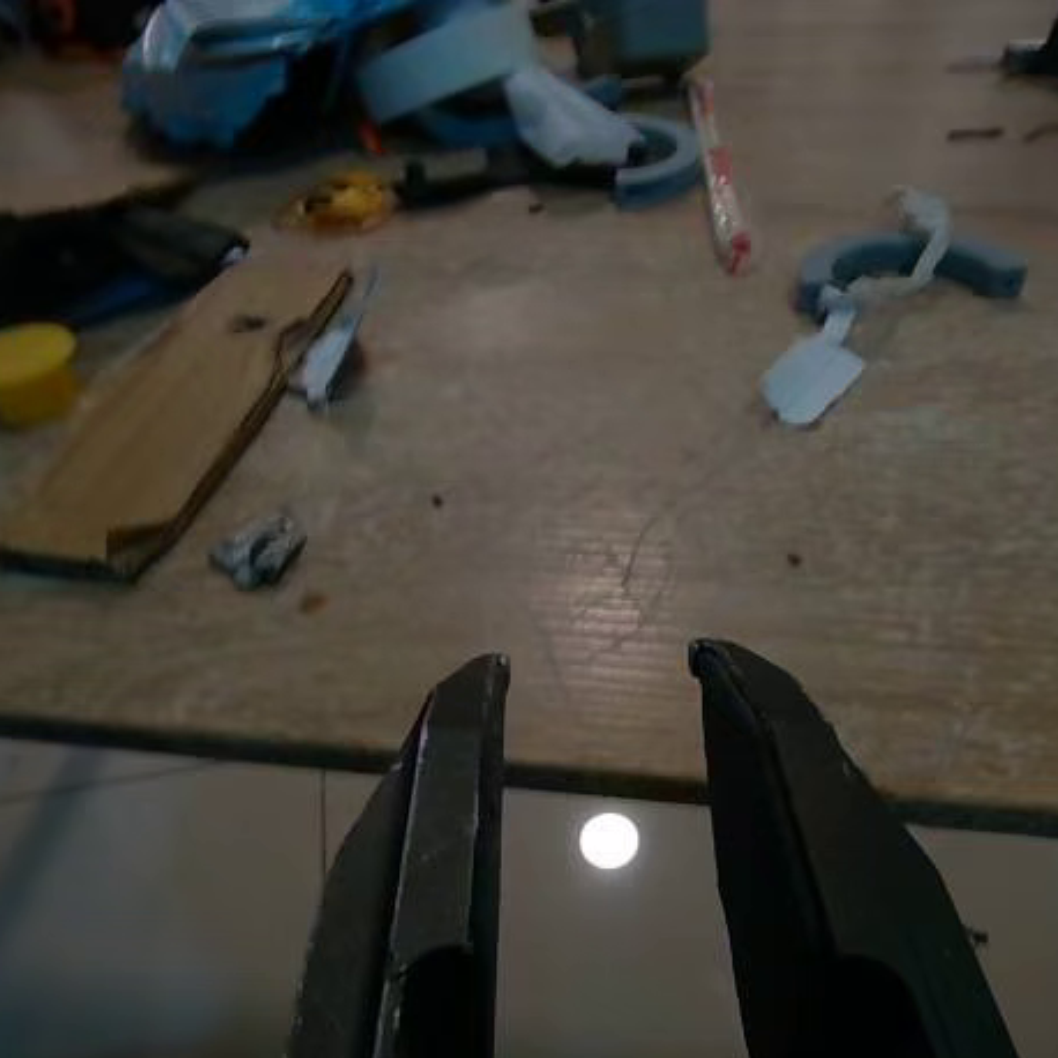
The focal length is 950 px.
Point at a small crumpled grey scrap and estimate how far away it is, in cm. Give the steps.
Pixel: (257, 553)
Edges: (229, 577), (296, 524)
Apparent size = √((296 - 229)² + (577 - 524)²) = 85 px
Actual size ≈ 1.9 cm
Distance from the camera = focal length · actual size / apparent size = 950 · 1.9 / 85 = 21.2 cm
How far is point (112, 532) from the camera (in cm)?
20.6
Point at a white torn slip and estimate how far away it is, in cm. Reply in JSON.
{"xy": [807, 377], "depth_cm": 24.0}
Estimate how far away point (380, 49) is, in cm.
40.0
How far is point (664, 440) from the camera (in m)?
0.22
